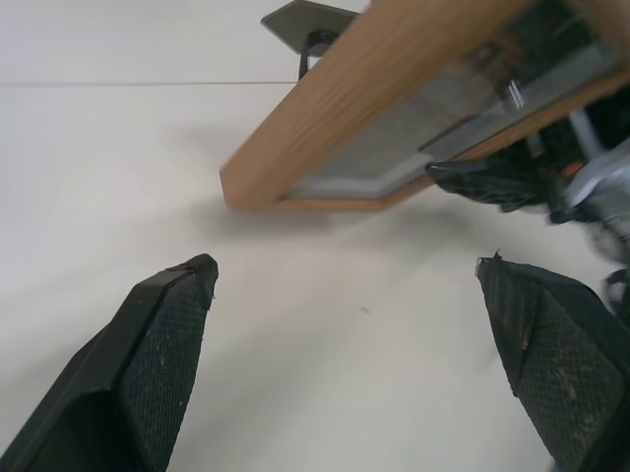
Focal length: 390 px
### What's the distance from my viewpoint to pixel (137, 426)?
around 2.4 in

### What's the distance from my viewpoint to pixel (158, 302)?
around 2.8 in

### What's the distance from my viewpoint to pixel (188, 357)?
around 3.2 in

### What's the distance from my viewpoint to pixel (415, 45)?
around 4.6 in

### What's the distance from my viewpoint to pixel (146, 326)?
around 2.5 in

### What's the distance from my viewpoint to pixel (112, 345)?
around 2.4 in

